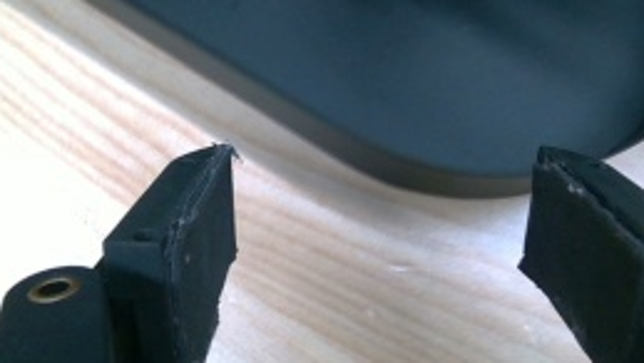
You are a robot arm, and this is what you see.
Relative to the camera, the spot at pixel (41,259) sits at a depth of 0.162 meters.
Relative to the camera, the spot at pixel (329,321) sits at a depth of 0.155 meters.
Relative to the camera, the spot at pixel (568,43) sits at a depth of 0.172 meters.
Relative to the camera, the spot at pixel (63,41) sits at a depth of 0.180 meters.
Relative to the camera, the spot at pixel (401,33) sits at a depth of 0.175 meters.
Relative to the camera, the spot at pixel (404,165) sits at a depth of 0.163 meters.
